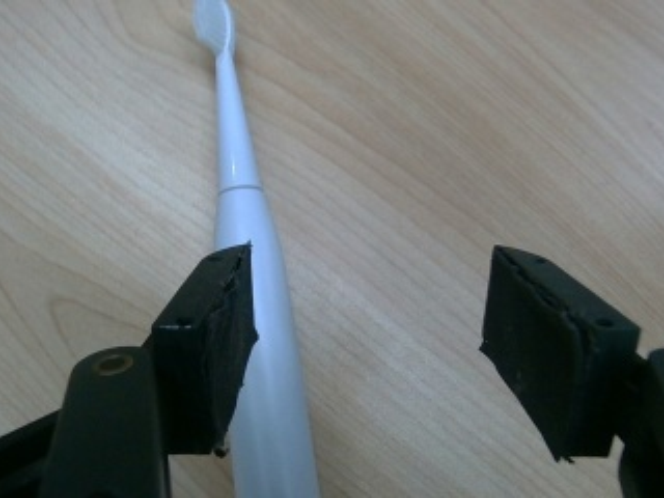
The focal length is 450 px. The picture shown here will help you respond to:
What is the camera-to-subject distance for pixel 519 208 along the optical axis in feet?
0.620

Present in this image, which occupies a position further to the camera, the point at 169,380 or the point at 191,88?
the point at 191,88

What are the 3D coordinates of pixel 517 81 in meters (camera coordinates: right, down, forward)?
(0.085, -0.076, 0.205)

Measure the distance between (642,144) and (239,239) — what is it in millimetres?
189

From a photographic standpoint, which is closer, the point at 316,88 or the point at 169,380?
the point at 169,380

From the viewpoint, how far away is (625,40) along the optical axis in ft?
0.727

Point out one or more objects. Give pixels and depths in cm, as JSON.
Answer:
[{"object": "toothbrush", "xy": [237, 208], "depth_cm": 15.0}]

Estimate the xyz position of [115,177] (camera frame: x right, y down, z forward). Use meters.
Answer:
(-0.080, -0.026, 0.165)

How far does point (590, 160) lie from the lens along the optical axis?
201 millimetres

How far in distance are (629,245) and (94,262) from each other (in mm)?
214

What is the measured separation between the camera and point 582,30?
21.9cm

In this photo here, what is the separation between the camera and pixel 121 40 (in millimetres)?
179

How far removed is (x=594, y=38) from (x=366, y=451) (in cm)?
21.8

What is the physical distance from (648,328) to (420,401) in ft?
0.340

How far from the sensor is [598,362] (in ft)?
0.222

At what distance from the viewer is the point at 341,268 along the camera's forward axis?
0.170m

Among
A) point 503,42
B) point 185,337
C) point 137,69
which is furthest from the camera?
point 503,42

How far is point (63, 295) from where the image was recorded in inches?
5.98
